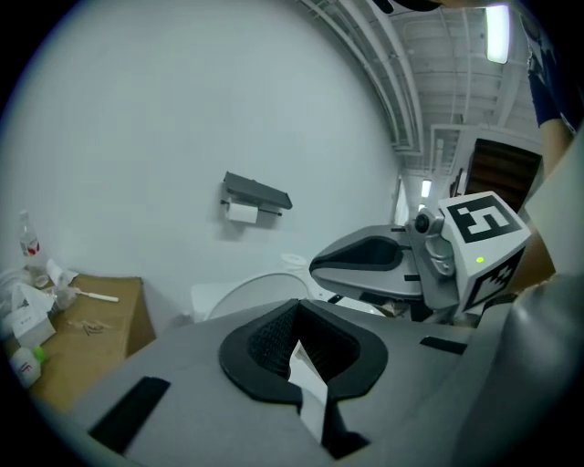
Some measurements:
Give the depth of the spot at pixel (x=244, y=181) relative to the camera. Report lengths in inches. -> 18.5 inches
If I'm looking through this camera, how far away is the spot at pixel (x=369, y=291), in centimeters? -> 10.0 centimeters
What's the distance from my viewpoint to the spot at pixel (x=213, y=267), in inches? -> 20.1 inches
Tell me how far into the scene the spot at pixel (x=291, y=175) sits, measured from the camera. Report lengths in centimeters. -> 65.7 centimeters
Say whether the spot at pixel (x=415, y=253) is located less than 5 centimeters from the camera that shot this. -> nope
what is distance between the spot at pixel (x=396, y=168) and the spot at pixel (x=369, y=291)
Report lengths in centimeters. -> 305.1 centimeters
